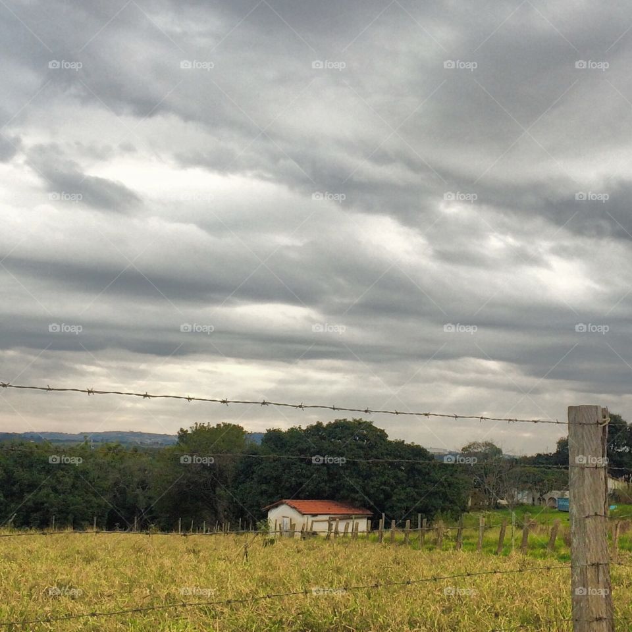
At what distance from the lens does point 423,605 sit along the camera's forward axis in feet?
24.1

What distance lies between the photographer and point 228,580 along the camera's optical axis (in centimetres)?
844

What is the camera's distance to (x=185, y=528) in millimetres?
33562

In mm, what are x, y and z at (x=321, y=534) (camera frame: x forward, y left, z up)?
(23672, -198, -7738)

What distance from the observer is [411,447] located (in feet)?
147

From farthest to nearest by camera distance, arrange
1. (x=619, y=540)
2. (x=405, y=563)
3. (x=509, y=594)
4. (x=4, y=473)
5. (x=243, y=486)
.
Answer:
(x=4, y=473), (x=619, y=540), (x=243, y=486), (x=405, y=563), (x=509, y=594)

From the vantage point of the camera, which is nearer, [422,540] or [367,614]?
[367,614]

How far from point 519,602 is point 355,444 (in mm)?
28019

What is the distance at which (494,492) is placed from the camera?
66.8m

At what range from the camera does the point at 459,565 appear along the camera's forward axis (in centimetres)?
1134

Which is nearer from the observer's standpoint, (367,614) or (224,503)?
(367,614)

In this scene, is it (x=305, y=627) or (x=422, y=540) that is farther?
(x=422, y=540)

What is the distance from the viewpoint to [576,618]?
5.35 meters

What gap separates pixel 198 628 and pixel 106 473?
1891 inches

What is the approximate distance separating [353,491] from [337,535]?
60.4 ft

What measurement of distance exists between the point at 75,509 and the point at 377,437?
822 inches

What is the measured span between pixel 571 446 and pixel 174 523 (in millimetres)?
34296

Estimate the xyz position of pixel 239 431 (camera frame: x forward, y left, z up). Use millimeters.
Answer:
(39594, 4535, -6832)

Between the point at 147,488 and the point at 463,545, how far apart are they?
2575 cm

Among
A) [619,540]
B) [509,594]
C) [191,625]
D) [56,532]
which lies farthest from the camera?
[619,540]

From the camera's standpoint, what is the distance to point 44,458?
152 ft

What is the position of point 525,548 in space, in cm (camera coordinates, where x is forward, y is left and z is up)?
(2545, -797, -882)

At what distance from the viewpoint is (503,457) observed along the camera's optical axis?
7025 cm
